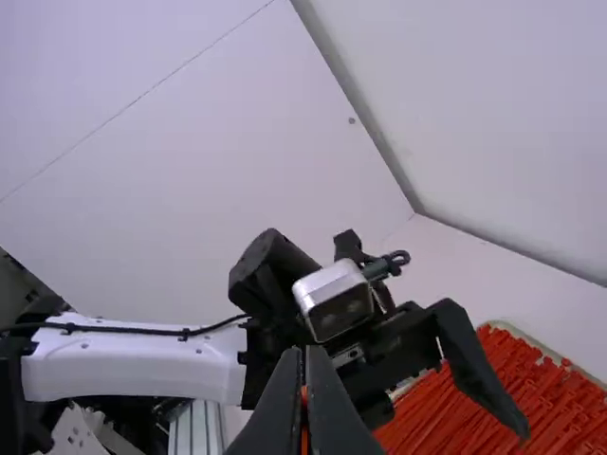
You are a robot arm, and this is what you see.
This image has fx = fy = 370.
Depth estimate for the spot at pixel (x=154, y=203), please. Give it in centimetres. 79.8 cm from the camera.
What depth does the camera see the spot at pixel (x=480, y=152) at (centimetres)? I'd estimate 63.3 cm.
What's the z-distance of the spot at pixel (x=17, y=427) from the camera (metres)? Roughly 0.295 m from the viewpoint.
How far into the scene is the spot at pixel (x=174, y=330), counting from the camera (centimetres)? It's 34.4 cm away.
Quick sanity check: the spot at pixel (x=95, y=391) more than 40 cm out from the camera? No.
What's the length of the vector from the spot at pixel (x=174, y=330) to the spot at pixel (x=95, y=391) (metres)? approx 0.079 m
